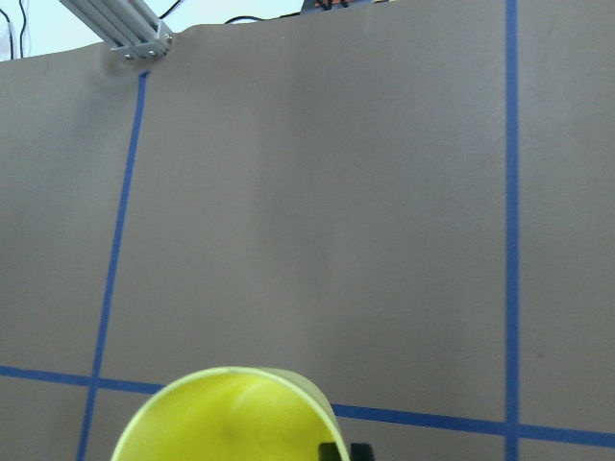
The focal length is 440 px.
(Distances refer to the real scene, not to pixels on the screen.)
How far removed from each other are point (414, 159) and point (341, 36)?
0.162m

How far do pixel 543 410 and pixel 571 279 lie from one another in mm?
109

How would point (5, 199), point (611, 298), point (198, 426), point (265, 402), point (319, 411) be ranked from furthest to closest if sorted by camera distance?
point (5, 199)
point (611, 298)
point (265, 402)
point (198, 426)
point (319, 411)

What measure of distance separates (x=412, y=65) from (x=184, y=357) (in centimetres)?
36.3

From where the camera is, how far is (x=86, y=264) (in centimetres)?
46.3

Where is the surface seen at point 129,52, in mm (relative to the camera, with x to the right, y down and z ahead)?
(-211, -209, 524)

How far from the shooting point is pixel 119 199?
47.6 cm

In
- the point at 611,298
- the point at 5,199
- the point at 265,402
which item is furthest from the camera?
the point at 5,199

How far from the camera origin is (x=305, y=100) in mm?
461

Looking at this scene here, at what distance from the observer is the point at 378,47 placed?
18.10 inches

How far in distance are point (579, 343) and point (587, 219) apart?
0.342ft

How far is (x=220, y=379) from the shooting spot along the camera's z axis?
20.7 centimetres

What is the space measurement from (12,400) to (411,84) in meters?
0.507

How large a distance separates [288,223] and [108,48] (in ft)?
1.064

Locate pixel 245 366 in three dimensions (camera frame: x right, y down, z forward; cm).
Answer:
(-5.6, 12.5, 40.3)

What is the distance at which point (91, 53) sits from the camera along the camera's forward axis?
537mm

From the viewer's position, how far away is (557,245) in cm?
37.6

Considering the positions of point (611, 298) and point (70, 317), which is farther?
point (70, 317)

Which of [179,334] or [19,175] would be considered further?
[19,175]

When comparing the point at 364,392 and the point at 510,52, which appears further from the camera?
the point at 510,52

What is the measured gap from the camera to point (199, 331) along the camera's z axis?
0.420m

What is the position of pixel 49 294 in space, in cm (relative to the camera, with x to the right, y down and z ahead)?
(-27.0, 6.9, 46.3)

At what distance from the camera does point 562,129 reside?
40.0 cm
